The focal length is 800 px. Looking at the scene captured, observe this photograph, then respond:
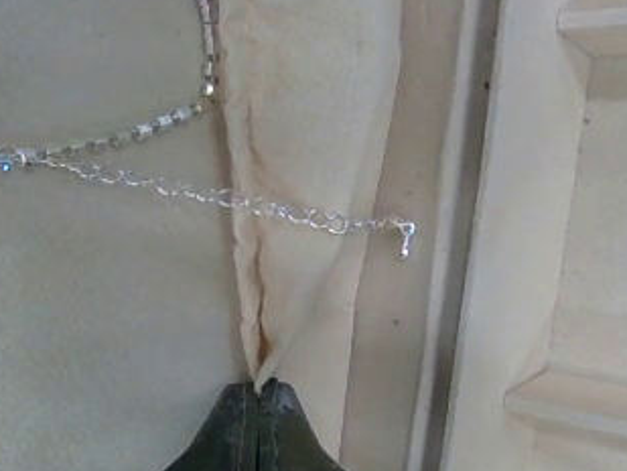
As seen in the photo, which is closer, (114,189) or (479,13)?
(114,189)

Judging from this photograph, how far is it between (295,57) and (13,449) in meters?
0.075

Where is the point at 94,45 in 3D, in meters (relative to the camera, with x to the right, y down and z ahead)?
(-0.031, -0.027, 0.112)

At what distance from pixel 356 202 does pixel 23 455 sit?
0.069 meters

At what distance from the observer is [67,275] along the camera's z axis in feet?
0.371

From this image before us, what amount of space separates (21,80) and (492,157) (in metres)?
0.080

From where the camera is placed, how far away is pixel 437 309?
14.8cm

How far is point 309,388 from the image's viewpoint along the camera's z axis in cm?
14.7

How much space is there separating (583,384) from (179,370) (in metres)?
0.102

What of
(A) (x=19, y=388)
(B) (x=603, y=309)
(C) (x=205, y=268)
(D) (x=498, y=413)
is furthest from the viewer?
(B) (x=603, y=309)

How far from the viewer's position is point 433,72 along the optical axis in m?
0.148

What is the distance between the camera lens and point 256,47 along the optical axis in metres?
0.129

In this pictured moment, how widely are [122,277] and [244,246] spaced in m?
0.022

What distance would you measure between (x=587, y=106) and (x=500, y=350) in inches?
2.48

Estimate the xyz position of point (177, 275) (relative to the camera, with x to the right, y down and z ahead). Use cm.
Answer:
(-2.2, 0.6, 12.6)

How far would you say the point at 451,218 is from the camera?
0.147 meters

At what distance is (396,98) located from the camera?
15.1cm

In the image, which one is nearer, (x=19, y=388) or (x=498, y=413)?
(x=19, y=388)

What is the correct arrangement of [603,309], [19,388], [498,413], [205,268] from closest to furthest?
[19,388] < [205,268] < [498,413] < [603,309]

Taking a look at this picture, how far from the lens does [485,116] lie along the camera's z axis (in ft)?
0.473

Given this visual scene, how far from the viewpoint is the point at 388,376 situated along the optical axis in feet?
0.502

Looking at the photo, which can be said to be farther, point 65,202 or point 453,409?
point 453,409

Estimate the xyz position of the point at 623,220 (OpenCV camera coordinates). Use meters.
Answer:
(0.070, -0.003, 0.184)
